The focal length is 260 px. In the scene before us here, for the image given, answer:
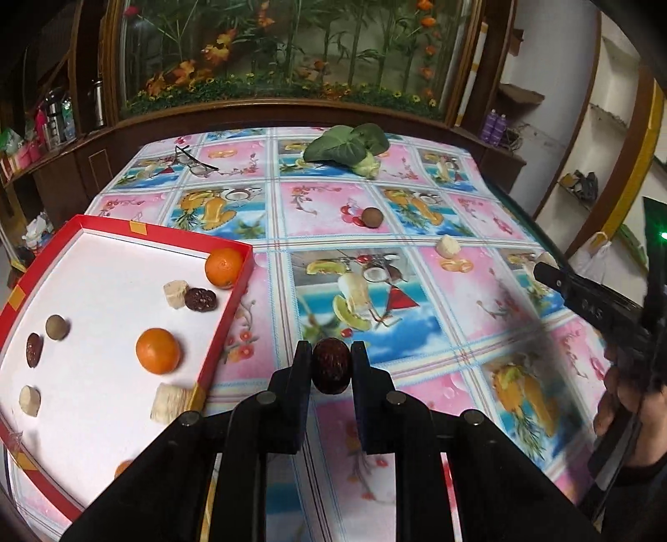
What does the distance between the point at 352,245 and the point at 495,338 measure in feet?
0.562

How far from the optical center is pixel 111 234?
0.201 meters

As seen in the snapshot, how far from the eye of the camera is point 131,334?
149 mm

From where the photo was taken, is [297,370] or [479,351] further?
[479,351]

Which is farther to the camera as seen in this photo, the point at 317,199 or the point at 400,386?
the point at 317,199

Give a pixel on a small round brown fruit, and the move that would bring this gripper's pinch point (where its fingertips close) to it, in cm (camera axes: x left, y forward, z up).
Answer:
[370,218], offset (-4.3, 14.0, 10.4)

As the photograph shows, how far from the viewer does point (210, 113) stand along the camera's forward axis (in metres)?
0.851

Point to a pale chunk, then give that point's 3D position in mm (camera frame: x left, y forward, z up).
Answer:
[448, 246], at (-131, 262, 39)

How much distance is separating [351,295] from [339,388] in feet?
0.373

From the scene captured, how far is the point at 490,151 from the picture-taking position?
1.069 meters

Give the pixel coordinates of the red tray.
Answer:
(234, 309)

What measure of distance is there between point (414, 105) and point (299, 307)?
51.95 inches

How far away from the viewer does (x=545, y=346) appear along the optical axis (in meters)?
0.204

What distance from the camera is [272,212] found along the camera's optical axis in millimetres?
281

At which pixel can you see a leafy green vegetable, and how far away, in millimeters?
[350, 146], 351 millimeters

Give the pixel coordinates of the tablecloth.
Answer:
(471, 292)

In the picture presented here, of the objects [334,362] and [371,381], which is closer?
[371,381]

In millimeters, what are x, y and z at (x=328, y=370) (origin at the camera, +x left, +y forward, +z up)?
(1, 104, -37)

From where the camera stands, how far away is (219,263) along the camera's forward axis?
17.9cm

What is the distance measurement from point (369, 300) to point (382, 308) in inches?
0.53

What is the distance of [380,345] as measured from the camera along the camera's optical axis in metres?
0.187

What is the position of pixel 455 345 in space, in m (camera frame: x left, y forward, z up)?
(-0.105, 0.195, -0.054)
